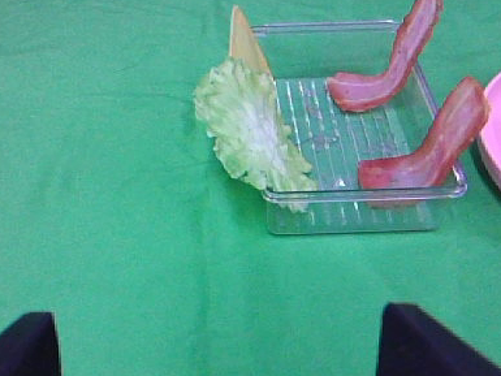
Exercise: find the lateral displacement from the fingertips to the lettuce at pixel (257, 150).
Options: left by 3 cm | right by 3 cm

right by 3 cm

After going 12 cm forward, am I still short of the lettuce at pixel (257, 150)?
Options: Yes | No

Yes

